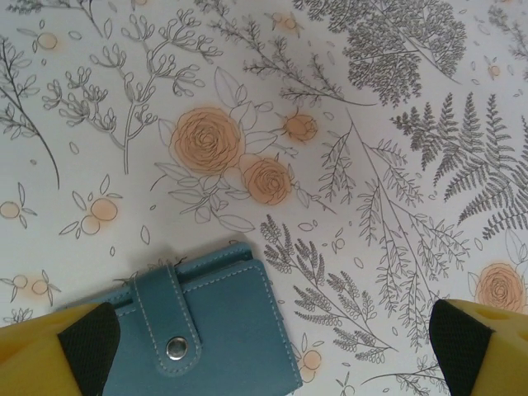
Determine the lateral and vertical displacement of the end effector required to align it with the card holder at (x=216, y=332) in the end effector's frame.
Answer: Left: 2.7 cm, then down: 5.8 cm.
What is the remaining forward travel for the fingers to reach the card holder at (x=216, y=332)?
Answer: 4.5 cm.
